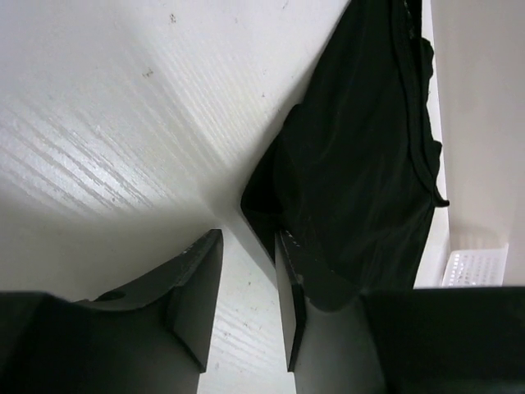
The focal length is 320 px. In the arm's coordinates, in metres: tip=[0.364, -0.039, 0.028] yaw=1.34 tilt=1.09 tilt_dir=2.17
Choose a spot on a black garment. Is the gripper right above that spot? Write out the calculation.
Black garment: at (345, 176)
Going straight down, the gripper lands at: (224, 232)
Error right in the picture ≈ 0.121 m
Error up in the picture ≈ 0.019 m
Picture right, in the arm's axes = (cos(yaw), sin(yaw)) = (cos(1.34), sin(1.34)) = (0.229, 0.973)
Picture up, in the arm's axes = (-sin(yaw), cos(yaw)) = (-0.973, 0.229)
Move = error right · picture right + error up · picture up = 0.121 · (0.229, 0.973) + 0.019 · (-0.973, 0.229) = (0.009, 0.122) m
Goal = tip + move = (0.364, -0.039) + (0.009, 0.122) = (0.373, 0.083) m
Distance to move = √(0.009² + 0.122²) = 0.122 m
Lined up (within 0.02 m)? 0.122 ≥ 0.02, so no
